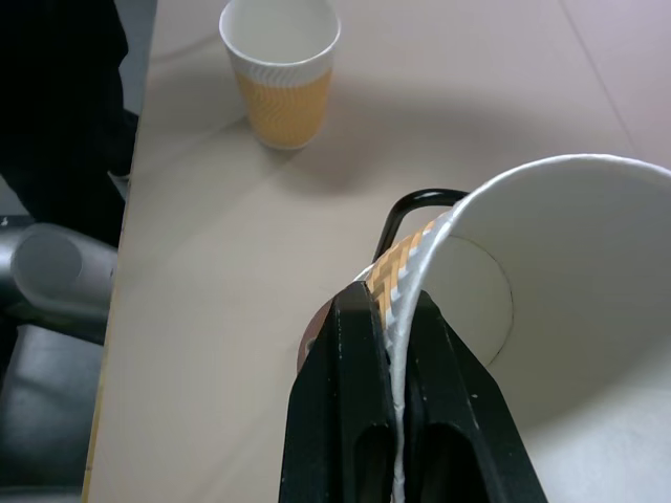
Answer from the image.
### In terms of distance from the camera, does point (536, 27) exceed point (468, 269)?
Yes

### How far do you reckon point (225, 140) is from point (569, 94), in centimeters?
It's about 29.7 cm.

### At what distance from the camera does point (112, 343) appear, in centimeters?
Around 24.4 cm.

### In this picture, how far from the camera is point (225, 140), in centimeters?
30.8 cm, roughly.

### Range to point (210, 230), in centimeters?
About 27.8 cm.

